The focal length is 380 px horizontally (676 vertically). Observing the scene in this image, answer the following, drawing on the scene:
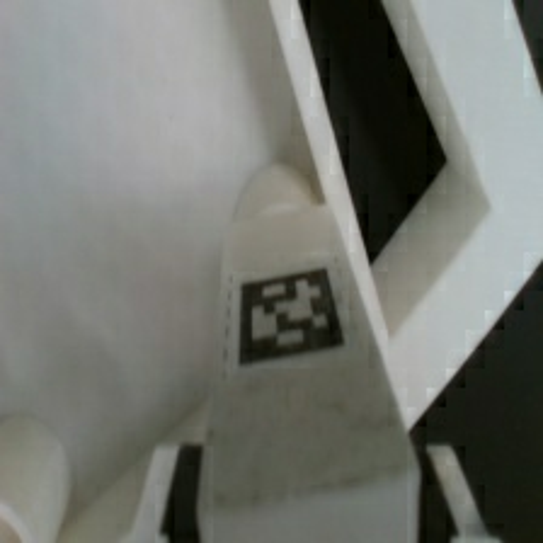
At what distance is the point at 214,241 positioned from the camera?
5.51 inches

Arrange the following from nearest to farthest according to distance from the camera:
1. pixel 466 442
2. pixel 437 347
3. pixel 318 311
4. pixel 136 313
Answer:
pixel 318 311 → pixel 437 347 → pixel 136 313 → pixel 466 442

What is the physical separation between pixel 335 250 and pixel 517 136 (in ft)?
0.185

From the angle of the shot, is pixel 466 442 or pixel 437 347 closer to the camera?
pixel 437 347

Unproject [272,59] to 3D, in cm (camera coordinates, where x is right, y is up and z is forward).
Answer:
(-0.1, 3.8, 12.6)

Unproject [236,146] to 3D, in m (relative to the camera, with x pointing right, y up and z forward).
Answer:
(-0.014, 0.024, 0.132)

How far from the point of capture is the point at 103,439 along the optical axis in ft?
0.515

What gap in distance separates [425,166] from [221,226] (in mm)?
73

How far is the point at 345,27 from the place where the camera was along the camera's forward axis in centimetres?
12.5

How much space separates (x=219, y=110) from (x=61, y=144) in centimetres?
5.4

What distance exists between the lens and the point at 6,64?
12.4 cm

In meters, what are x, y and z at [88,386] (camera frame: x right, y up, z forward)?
(-0.074, -0.026, 0.152)

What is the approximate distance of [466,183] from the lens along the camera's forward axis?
0.405ft

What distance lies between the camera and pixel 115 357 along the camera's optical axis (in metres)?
0.149

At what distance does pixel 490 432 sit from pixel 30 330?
7.48 inches

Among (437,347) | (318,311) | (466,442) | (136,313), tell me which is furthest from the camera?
(466,442)

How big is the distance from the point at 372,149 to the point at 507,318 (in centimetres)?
7.3

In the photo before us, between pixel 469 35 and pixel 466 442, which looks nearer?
pixel 469 35

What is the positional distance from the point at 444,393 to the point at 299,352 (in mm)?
104

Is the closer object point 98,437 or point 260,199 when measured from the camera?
point 260,199

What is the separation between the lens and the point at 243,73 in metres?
0.127

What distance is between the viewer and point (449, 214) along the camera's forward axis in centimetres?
12.5

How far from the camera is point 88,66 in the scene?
4.93 inches
